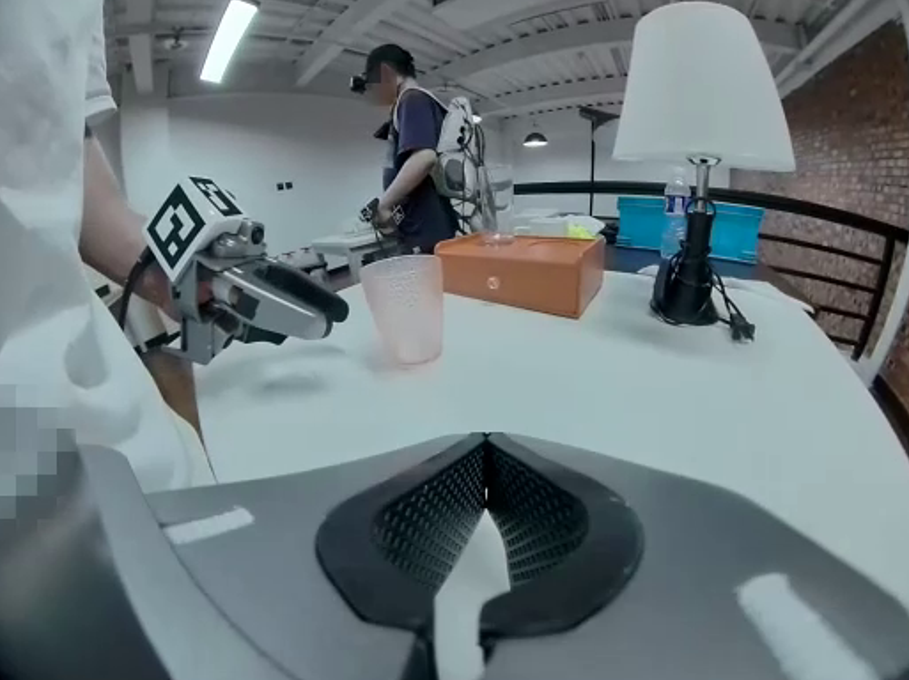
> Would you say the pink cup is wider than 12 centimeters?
no
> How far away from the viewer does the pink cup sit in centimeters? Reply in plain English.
It's roughly 22.5 centimeters from the lens.
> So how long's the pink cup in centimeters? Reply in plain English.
12.2 centimeters, roughly.
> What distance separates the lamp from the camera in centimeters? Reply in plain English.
It's 17.3 centimeters away.
